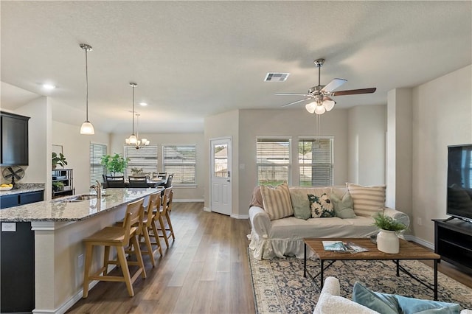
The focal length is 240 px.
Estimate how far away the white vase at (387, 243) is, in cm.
240.2
